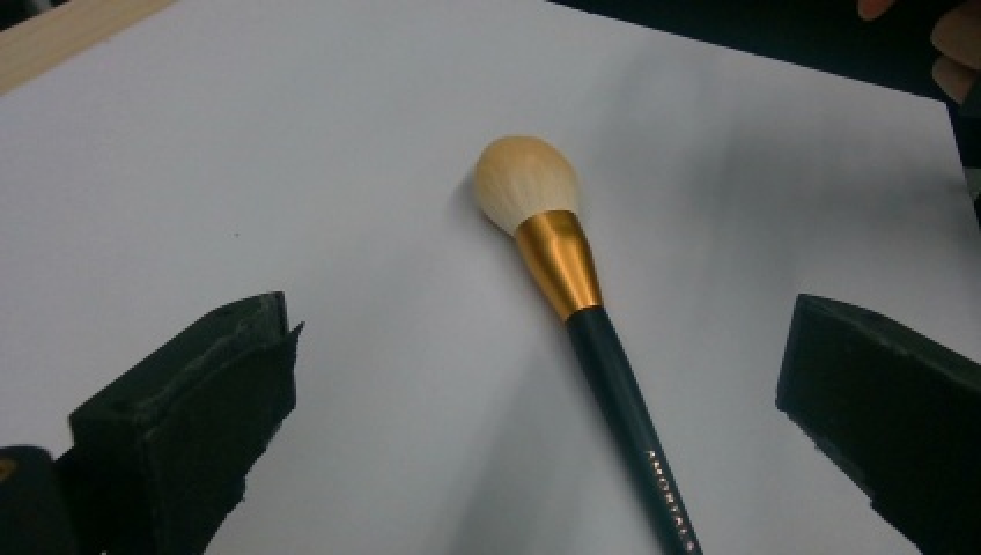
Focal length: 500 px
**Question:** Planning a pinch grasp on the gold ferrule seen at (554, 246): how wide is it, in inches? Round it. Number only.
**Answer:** 1

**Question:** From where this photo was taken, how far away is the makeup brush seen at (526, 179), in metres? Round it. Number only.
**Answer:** 0.21

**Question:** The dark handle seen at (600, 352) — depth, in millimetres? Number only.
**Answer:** 178

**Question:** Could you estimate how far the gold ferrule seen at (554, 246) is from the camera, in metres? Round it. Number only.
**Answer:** 0.20

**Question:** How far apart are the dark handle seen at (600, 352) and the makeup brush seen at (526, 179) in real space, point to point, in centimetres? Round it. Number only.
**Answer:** 8

